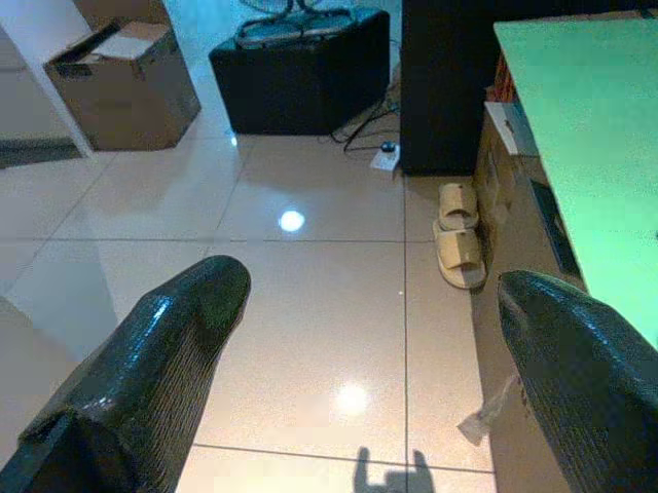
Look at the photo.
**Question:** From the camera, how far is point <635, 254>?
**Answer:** 29.7 cm

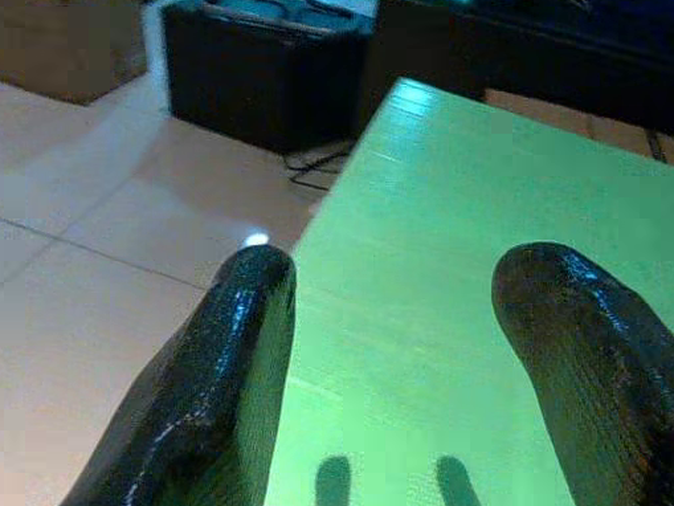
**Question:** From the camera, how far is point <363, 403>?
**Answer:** 25.0 cm

